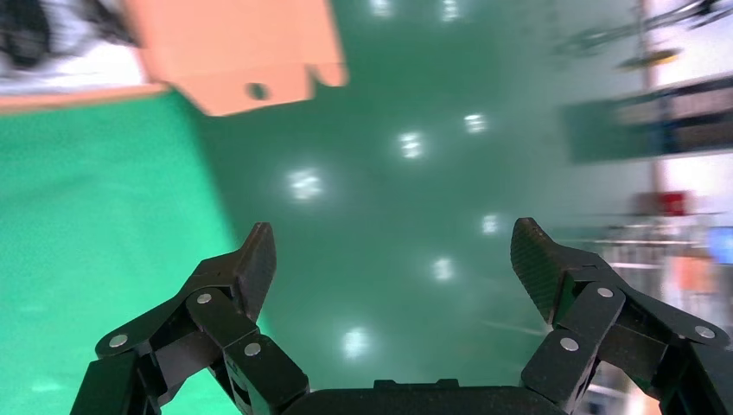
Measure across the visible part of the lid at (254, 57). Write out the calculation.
True size ≈ 24.6 cm
Endpoints: (141, 57), (341, 57)
Size in pixels = 341 − 141 = 200 px
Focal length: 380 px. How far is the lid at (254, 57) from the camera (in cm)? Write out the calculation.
Distance = focal length × true size / size in pixels = 380 × 24.6 / 200 = 46.7 cm
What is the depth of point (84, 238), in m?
0.338
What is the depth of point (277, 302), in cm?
43.2
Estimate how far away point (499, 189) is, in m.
0.701
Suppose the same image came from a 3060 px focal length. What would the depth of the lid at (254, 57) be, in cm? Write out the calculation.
Distance = focal length × true size / size in pixels = 3060 × 24.6 / 200 = 376.4 cm
